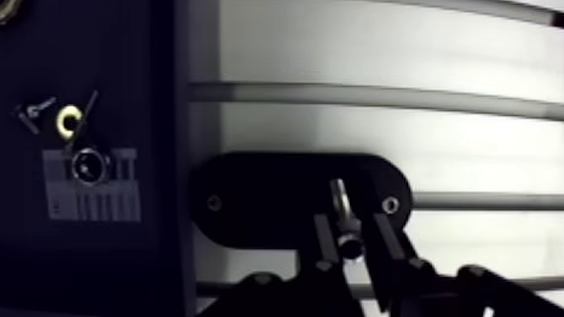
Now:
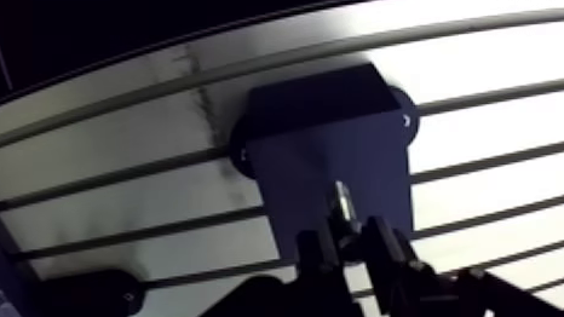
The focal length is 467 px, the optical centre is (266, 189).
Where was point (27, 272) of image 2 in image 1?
[205, 124]
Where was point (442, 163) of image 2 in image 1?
out of view
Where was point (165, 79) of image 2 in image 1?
out of view
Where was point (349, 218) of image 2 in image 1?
moved
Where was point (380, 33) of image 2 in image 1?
out of view
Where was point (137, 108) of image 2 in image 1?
out of view
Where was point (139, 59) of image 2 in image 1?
out of view
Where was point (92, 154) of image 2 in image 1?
out of view
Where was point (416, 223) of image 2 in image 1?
out of view
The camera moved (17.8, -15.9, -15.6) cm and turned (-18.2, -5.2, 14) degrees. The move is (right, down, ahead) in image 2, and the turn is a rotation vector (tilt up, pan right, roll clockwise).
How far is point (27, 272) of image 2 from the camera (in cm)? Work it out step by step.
In image 1: (205, 124)
Lens distortion: too large to triangulate
Estimated depth ~ 35.2 cm
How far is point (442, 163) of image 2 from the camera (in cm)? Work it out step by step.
In image 1: out of view, so can't triangulate
Estimated depth ~ 30.0 cm
